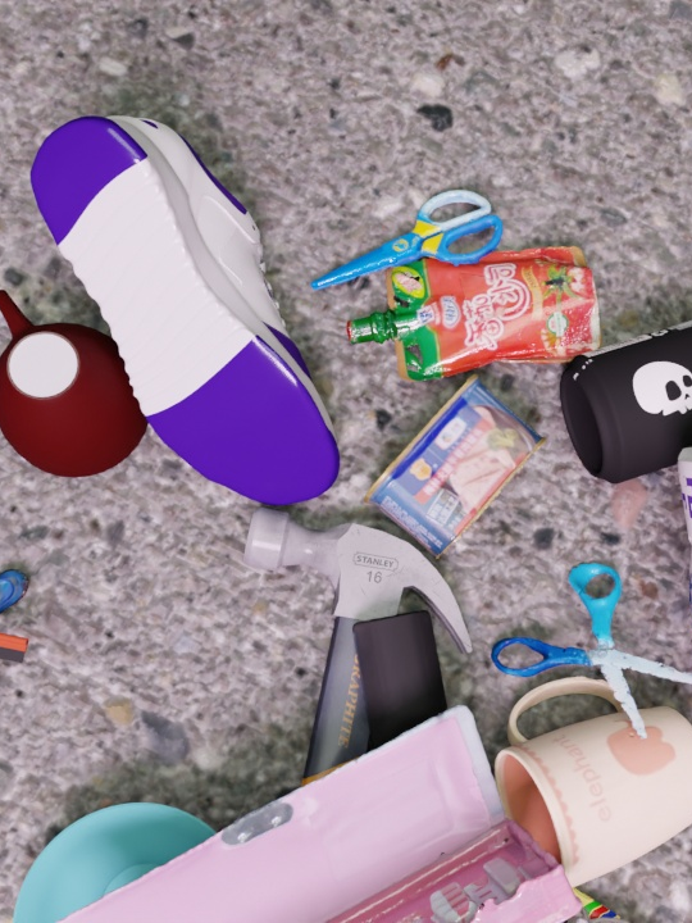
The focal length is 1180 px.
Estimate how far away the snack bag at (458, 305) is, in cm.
73.0
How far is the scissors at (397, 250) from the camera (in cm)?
73.6
